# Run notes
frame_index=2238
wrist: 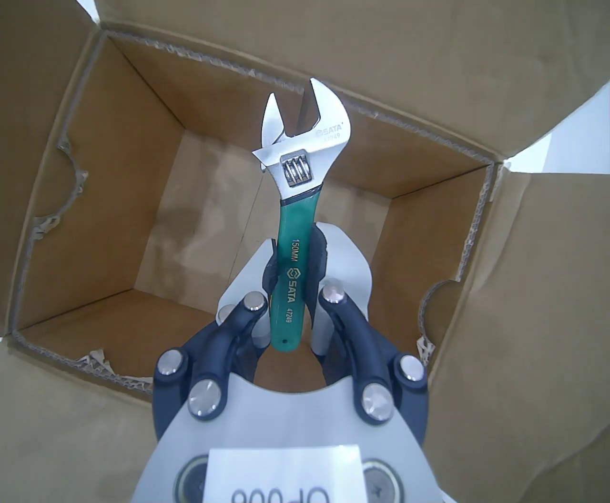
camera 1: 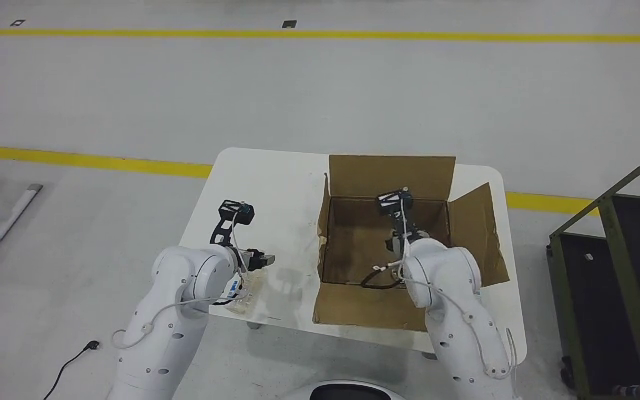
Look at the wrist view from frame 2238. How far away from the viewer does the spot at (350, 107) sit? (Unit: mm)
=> The camera is 152 mm from the spot at (350, 107).
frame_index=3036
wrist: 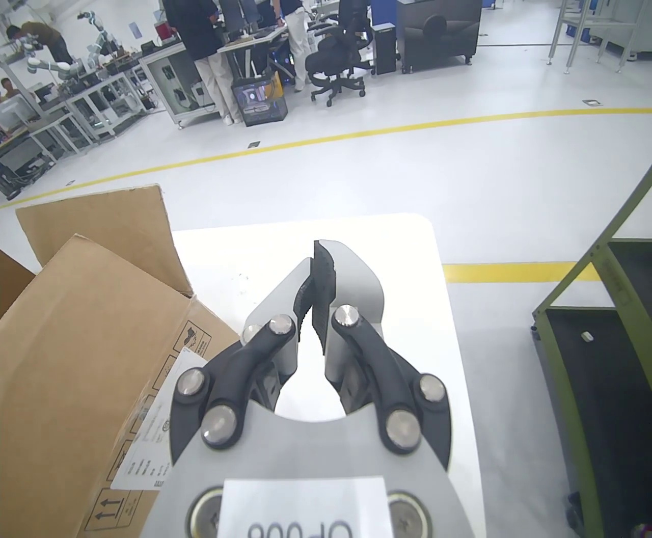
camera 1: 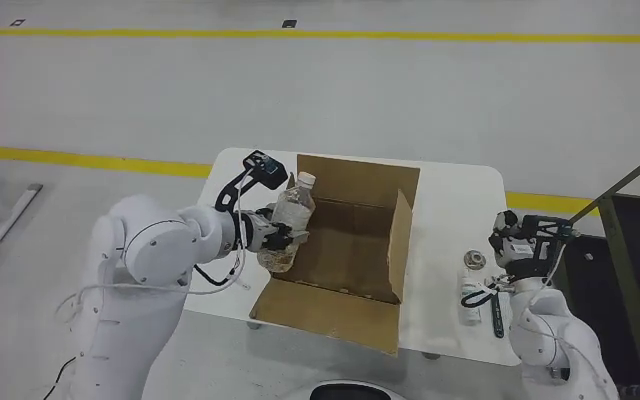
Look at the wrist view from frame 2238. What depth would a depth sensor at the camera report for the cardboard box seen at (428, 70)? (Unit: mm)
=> Depth: 119 mm.
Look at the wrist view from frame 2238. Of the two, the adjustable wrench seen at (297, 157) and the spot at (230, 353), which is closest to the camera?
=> The spot at (230, 353) sits closer.
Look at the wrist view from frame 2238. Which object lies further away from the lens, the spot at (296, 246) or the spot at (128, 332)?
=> The spot at (128, 332) is further.
